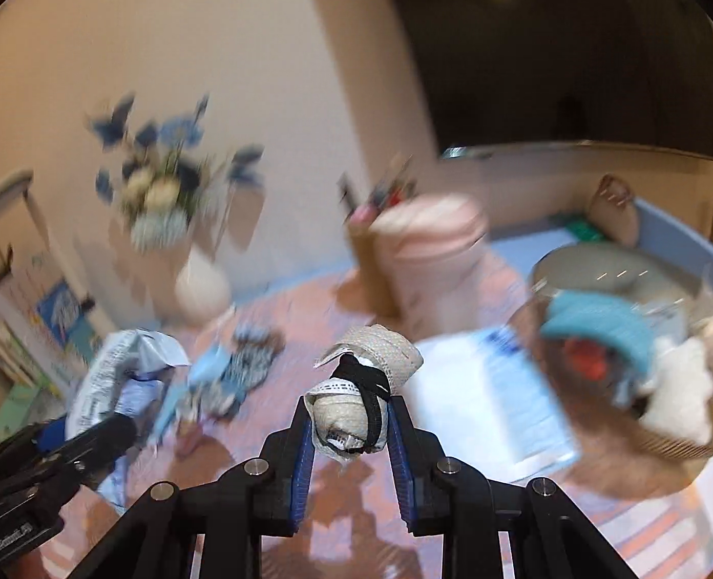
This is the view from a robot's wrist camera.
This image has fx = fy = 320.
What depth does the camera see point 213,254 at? 52.7cm or so.
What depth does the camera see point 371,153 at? 45.6cm or so.
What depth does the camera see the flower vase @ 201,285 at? 44.5cm or so.
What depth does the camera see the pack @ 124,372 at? 12.8cm or so.
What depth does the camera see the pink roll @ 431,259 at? 21.5cm or so.
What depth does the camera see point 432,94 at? 32.5cm or so.
